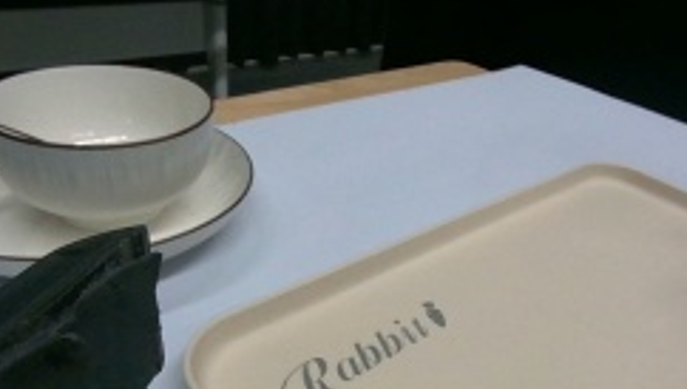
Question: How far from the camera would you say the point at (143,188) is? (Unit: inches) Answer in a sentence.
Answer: It's roughly 12.4 in from the lens.

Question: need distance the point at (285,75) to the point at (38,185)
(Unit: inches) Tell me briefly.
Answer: Around 90.9 in.

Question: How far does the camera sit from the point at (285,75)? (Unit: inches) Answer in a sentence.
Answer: Its depth is about 100.8 in.

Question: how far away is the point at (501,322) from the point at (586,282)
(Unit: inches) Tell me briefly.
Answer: Around 2.9 in, point to point.

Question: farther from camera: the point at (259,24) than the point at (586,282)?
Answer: yep

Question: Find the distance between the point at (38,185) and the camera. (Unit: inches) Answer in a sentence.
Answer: It's 11.9 in away.

